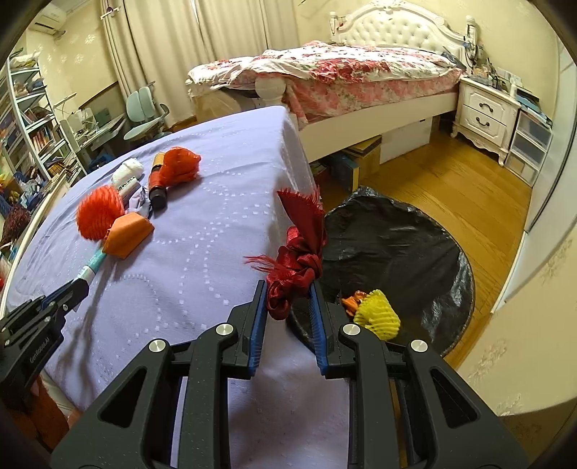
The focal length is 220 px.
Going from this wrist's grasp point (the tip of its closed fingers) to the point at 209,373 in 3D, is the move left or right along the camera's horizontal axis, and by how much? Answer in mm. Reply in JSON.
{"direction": "left", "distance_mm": 25}

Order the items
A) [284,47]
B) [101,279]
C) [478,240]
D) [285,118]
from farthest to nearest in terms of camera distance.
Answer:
[284,47] > [478,240] > [285,118] > [101,279]

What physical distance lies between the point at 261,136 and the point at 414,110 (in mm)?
1205

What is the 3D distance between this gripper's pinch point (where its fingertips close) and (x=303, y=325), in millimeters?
135

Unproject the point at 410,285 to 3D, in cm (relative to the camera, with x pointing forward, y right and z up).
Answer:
(30.5, 18.9, -8.2)

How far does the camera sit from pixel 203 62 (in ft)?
6.641

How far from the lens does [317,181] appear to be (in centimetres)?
110.2

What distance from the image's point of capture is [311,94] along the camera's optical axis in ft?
2.140

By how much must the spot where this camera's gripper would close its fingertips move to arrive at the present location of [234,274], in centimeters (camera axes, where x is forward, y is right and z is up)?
(1.6, -3.8, 0.9)

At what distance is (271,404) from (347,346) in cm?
6.9

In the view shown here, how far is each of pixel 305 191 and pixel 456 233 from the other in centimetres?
85.1

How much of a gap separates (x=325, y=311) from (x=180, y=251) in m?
0.135

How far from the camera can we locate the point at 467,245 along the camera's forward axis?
76.1cm

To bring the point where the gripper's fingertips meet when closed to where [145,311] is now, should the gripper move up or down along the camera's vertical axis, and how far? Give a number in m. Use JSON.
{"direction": "down", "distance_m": 0.024}

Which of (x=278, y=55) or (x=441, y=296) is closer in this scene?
(x=441, y=296)

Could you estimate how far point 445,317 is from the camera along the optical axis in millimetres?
225

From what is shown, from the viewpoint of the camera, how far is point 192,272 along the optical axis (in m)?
0.153

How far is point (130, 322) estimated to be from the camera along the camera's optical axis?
0.130 m

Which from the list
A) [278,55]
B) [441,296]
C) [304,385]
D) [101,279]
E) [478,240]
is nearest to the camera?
[304,385]

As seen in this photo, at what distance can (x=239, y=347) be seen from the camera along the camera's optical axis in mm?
71

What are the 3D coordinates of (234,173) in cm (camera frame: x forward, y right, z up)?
(23.3, -6.0, 6.5)

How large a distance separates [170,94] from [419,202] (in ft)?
9.475

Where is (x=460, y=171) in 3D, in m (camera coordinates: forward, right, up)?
(1.092, 1.111, 0.402)

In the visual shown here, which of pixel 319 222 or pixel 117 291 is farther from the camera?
pixel 117 291

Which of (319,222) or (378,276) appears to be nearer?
(319,222)

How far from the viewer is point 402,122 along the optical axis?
1019 mm

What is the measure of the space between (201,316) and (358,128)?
99.3cm
